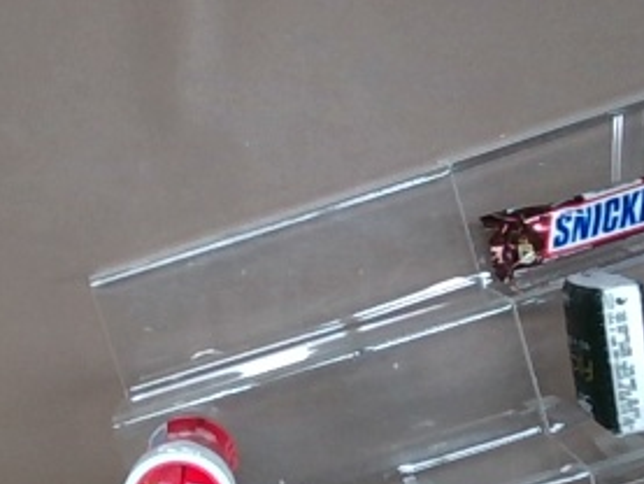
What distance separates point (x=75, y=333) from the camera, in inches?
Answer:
22.0
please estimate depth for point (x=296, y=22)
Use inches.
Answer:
22.1
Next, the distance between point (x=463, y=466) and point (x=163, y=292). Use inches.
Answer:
8.4
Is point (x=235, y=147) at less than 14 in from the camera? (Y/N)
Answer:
N.
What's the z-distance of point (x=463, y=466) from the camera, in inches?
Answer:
22.4
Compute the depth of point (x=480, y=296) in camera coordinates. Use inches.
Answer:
22.3
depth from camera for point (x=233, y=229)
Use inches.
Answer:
22.0
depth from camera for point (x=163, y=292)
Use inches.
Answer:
22.0
